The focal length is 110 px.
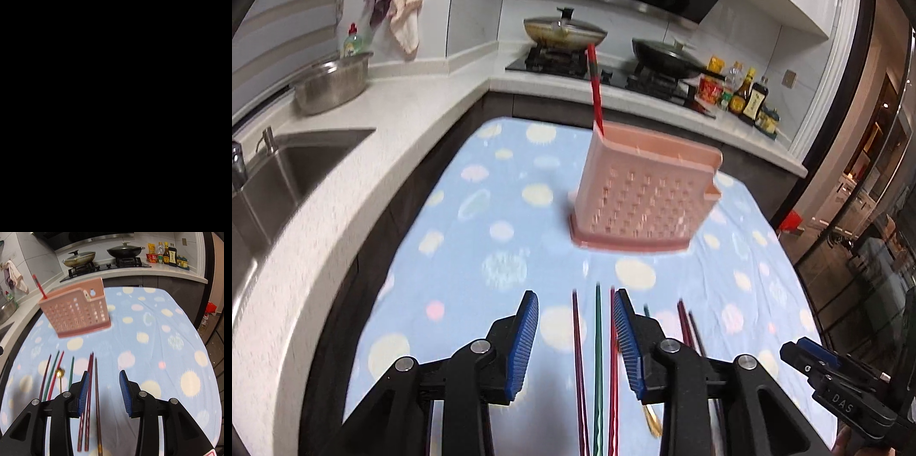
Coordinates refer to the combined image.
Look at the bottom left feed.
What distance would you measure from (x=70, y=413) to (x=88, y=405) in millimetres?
150

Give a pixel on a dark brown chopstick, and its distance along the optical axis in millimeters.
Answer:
(97, 401), 193 millimeters

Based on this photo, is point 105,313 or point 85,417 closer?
point 85,417

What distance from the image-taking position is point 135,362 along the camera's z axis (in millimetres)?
239

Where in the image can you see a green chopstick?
[71,373]

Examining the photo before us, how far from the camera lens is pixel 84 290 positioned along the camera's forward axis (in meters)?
0.28

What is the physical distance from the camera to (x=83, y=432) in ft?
0.49

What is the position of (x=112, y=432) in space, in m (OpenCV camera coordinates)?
(0.004, 0.164, 0.149)

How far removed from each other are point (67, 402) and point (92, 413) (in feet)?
0.48

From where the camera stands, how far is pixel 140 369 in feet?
0.74

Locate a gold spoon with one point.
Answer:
[59, 372]

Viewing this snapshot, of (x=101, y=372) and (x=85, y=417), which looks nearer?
(x=85, y=417)

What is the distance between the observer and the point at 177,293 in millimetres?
699

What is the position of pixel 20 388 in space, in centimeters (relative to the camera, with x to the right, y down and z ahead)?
(-28.6, 13.6, 22.0)

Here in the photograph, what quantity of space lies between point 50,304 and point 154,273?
701 millimetres

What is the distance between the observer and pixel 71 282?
646mm

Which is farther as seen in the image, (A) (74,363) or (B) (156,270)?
(B) (156,270)

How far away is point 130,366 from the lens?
0.769 feet

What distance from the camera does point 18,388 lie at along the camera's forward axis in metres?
0.22

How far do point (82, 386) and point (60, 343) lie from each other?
10.68 inches
